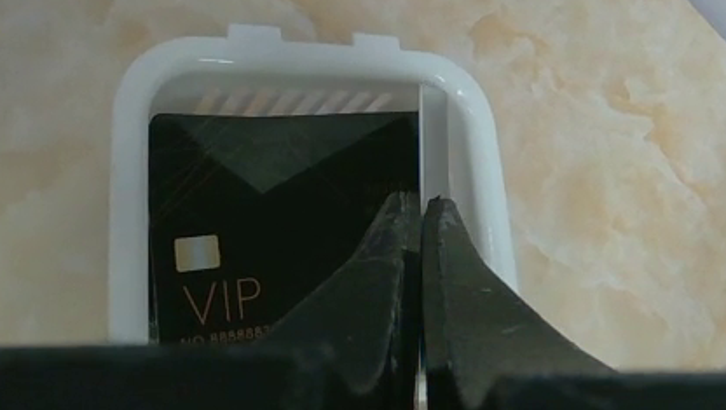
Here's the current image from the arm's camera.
At what distance from the camera does the spot at pixel x=527, y=246 appear (centimeters)?
~26.8 cm
Which sits further from the lens, the spot at pixel x=664, y=189 or the spot at pixel x=227, y=309?
the spot at pixel x=664, y=189
Give the range difference of the spot at pixel x=716, y=325 relative to the spot at pixel x=60, y=185. (in centimeters)
~7.7 cm
How much distance separates the camera from the spot at pixel x=571, y=121 (centimeters)?
~28.4 cm
Give me the depth of the spot at pixel x=470, y=180. (in centimeters)
~22.1 cm
Please compute the straight-line distance between the spot at pixel x=60, y=185 and the spot at pixel x=716, y=325. (in centimeters)
~24.2 cm
